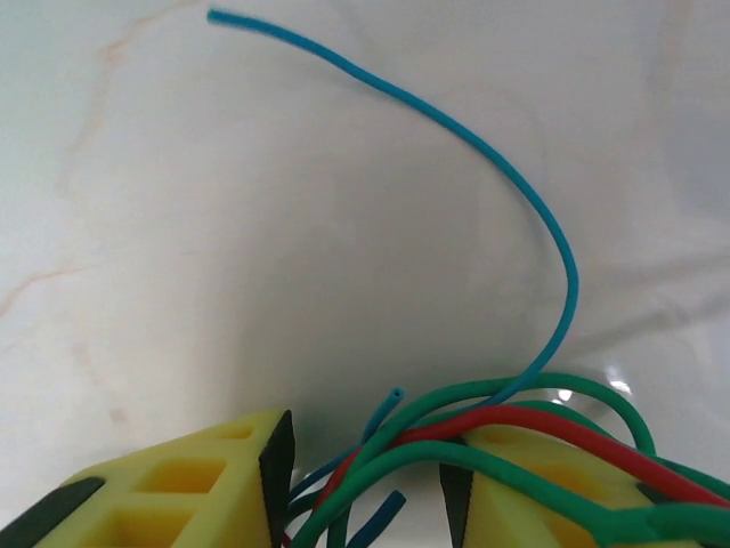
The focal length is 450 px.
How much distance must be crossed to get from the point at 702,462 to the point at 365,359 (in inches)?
2.80

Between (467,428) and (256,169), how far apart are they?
6.3 centimetres

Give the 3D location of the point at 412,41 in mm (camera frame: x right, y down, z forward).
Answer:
(9, -43, 82)

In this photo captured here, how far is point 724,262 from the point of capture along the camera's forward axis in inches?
3.29

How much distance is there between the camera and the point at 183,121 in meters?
0.09

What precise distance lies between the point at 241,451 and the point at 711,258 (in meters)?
0.09

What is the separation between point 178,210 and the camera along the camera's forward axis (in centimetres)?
9.1

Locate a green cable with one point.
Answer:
[535, 379]

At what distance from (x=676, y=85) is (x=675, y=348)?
49 millimetres

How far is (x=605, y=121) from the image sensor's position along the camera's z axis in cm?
8.2

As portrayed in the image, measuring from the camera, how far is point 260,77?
8.5 cm

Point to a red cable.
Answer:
[548,421]

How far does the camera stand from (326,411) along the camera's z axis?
0.10 meters

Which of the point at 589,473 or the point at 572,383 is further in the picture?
the point at 572,383

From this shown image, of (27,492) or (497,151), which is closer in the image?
(497,151)

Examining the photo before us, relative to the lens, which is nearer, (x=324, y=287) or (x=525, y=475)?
(x=525, y=475)

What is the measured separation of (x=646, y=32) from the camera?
0.08 m

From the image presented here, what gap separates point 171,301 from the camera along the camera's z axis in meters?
0.09

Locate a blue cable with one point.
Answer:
(494,158)

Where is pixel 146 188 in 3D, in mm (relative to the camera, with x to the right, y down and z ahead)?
(-44, -17, 91)
